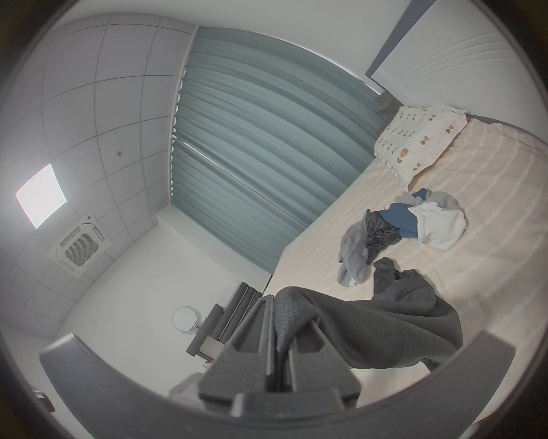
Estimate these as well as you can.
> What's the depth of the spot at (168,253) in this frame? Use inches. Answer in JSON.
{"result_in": 104.8}
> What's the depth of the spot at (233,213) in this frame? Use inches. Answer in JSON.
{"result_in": 95.4}
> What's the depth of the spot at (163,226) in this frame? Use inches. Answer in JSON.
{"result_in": 113.1}
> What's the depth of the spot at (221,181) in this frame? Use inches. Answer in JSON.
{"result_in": 83.3}
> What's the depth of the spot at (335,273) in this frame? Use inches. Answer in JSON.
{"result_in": 26.8}
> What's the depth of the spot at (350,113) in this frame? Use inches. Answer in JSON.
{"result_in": 43.4}
